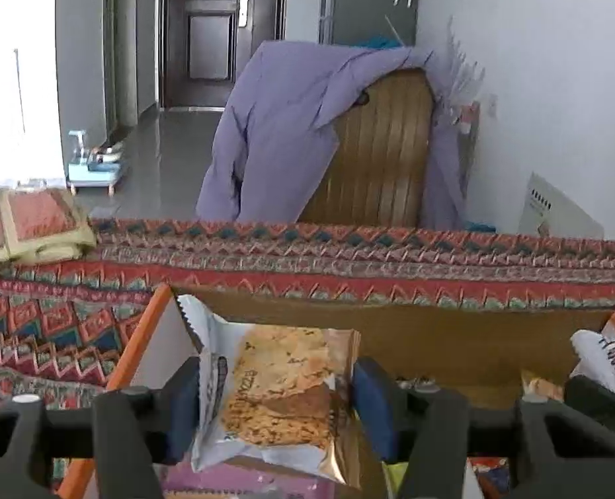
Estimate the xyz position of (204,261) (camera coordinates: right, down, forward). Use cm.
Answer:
(-10.3, 1.2, 48.7)

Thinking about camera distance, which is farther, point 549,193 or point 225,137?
point 549,193

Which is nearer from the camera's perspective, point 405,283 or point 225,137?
point 405,283

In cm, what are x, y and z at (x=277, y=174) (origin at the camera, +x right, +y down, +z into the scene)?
(-6.6, -16.5, 108.7)

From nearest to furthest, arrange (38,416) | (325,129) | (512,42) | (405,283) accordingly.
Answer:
(38,416), (405,283), (325,129), (512,42)

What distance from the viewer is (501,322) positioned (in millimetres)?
322

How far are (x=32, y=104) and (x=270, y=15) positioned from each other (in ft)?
8.503

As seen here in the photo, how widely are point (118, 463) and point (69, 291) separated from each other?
391 mm

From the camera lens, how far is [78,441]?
0.294ft

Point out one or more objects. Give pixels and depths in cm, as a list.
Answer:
- red patterned cloth (353,262): 50.7 cm
- purple jacket (280,124): 105.7 cm
- chair (372,151): 108.9 cm
- snack packet (280,389): 13.8 cm
- open cardboard box (392,336): 32.8 cm

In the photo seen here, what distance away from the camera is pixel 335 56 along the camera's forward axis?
41.71 inches

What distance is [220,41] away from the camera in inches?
166.86

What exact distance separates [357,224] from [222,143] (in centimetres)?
36.8

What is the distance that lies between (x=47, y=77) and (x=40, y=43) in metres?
0.193

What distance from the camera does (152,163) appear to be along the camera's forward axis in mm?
3049

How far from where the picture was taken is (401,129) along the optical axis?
1072mm

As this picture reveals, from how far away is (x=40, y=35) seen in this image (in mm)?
2137

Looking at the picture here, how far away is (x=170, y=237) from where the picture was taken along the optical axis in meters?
0.524
